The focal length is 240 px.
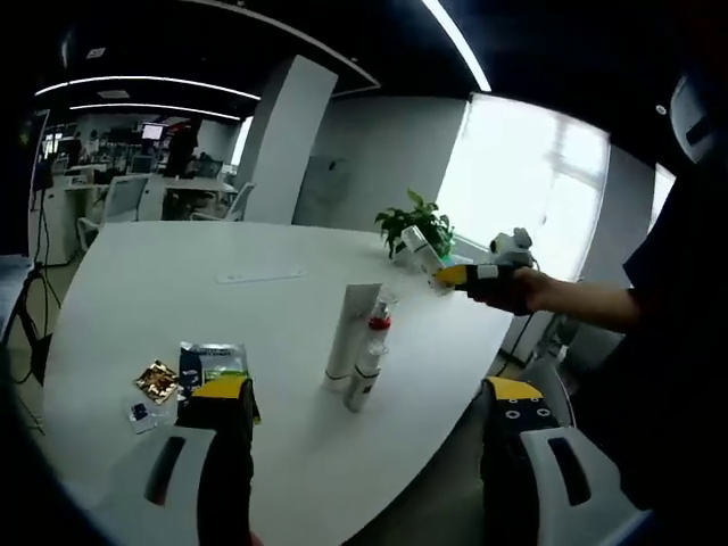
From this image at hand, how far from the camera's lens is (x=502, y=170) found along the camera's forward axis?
2.126 meters

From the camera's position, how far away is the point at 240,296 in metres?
0.503

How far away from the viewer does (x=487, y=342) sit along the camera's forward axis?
2.151ft

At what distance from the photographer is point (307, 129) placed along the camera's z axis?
2.679m

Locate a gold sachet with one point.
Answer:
(157, 381)

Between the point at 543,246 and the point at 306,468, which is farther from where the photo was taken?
the point at 543,246

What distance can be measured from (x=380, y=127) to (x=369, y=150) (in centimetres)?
39.1

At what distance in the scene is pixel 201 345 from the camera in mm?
322

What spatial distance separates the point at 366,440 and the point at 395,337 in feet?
0.985

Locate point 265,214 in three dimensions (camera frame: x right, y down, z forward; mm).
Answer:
(-1348, -763, 2887)

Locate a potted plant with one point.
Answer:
(415, 222)

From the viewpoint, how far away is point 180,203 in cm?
242.0

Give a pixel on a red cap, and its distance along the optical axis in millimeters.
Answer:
[379,321], 340 millimeters

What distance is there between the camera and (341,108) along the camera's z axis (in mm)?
3486

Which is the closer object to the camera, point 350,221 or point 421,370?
point 421,370

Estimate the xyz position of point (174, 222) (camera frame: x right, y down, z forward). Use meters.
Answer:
(-0.846, -0.220, 0.780)

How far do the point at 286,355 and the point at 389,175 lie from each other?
301.0 centimetres

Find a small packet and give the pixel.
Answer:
[140, 415]

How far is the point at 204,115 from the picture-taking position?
13.053 feet

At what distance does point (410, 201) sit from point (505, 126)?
1.529m

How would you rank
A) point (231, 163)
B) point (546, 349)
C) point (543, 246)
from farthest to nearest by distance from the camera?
point (231, 163) → point (543, 246) → point (546, 349)

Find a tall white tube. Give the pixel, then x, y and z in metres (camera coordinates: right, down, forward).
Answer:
(350, 328), at (-0.023, 0.072, 0.307)

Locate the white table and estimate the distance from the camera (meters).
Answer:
[171, 284], 0.426 meters
